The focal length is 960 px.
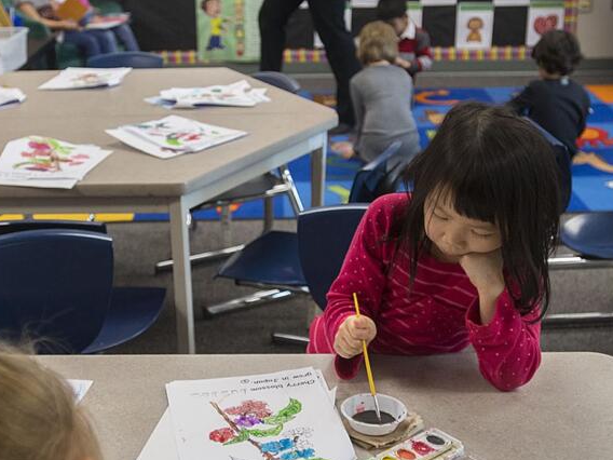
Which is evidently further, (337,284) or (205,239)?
(205,239)

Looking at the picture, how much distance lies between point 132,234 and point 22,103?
3.17 ft

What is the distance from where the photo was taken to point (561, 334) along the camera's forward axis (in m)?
2.96

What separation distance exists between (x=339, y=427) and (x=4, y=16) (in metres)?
4.30

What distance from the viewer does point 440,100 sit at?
17.7ft

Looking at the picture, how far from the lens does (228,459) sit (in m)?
1.19

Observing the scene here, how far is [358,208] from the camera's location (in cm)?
206

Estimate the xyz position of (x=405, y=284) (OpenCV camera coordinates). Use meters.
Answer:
(0.17, 0.09, 1.62)

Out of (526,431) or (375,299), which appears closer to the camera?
(526,431)

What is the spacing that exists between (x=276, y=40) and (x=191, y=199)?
105 inches

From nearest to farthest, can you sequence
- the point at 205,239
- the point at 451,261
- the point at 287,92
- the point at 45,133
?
the point at 451,261 → the point at 45,133 → the point at 287,92 → the point at 205,239

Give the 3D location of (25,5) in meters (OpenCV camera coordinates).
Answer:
(-1.47, -1.17, 5.03)

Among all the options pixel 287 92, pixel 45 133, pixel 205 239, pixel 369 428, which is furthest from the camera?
pixel 205 239

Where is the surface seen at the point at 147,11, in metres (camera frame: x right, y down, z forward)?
(-0.95, -1.30, 5.73)

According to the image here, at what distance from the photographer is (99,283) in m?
1.98

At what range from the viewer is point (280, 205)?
4162mm

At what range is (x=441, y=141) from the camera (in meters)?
1.40

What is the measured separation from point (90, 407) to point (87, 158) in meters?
1.10

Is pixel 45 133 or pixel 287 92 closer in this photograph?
pixel 45 133

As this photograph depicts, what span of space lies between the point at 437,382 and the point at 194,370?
0.35 m

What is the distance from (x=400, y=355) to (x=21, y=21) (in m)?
4.27

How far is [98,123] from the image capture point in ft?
8.69

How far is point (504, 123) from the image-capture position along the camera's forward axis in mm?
1386
